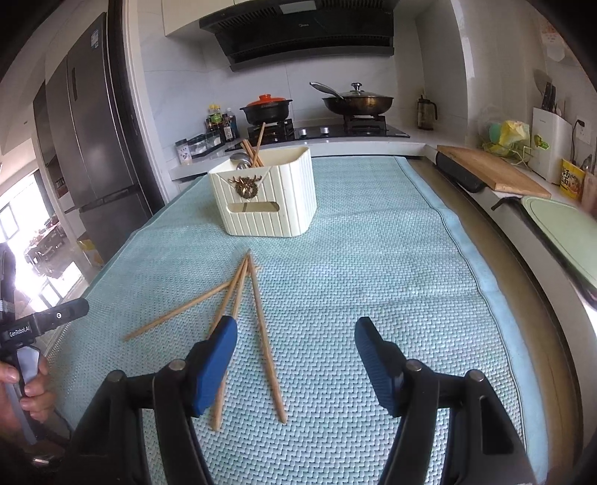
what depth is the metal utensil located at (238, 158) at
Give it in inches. Around 16.3in
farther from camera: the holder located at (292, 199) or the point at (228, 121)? The point at (228, 121)
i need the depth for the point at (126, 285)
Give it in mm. Around 349mm
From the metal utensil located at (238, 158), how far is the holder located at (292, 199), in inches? Around 6.6in
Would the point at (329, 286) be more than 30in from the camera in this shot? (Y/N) N
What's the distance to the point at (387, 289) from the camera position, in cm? Around 26.5cm
